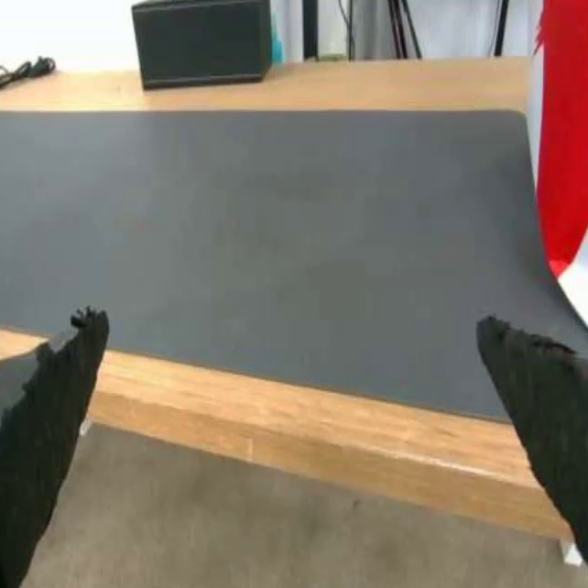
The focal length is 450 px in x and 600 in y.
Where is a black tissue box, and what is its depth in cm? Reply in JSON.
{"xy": [191, 39], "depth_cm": 69.6}
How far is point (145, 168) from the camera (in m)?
0.508
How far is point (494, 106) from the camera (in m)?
0.556
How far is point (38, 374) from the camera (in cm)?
9.5
